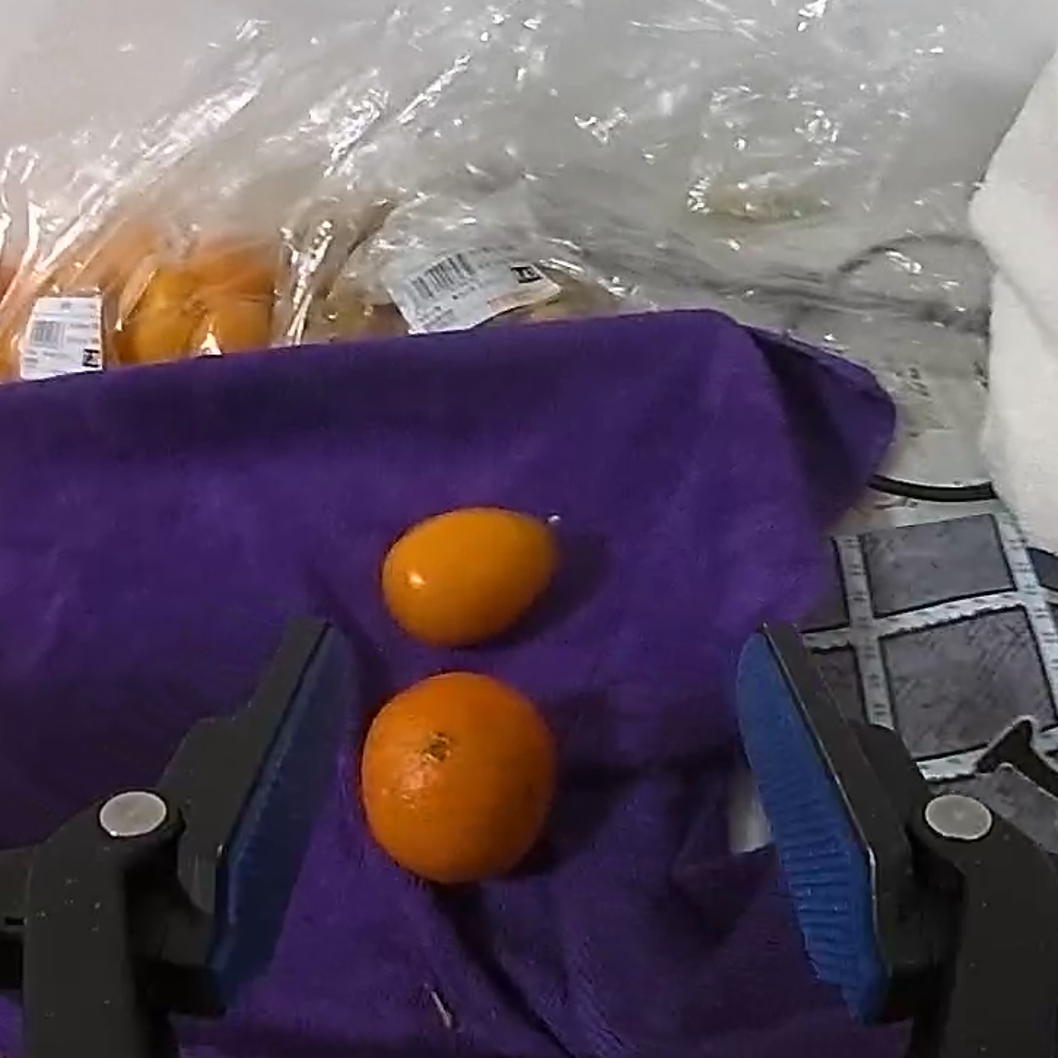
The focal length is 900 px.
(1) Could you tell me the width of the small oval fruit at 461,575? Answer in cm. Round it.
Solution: My estimate is 4 cm.
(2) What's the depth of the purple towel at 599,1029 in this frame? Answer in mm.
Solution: Its depth is about 130 mm.
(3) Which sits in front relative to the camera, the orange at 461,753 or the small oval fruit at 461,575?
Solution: The orange is closest.
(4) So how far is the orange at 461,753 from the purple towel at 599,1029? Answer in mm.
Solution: That's roughly 57 mm.
